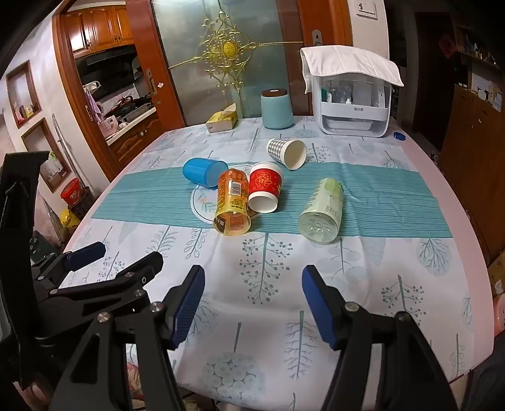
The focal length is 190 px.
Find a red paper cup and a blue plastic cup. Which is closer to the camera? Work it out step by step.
Red paper cup: at (265, 180), depth ≈ 34.1 cm
Blue plastic cup: at (204, 171), depth ≈ 40.3 cm
Depths: 34.1 < 40.3
Answer: red paper cup
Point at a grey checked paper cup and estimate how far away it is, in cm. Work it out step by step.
Position in the image: (290, 153)
Endpoints: (268, 153), (306, 155)
Span in pixels = √((306 - 268)² + (155 - 153)²) = 38 px
True span ≈ 9.2 cm
Distance = focal length · true span / span in pixels = 190 · 9.2 / 38 = 46.0 cm
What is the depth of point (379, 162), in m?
0.427
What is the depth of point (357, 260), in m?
0.268
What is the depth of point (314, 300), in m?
0.094
